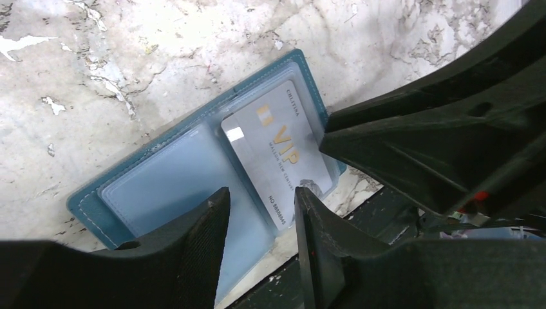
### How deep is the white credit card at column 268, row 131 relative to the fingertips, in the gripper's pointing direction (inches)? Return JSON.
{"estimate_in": 1.6}

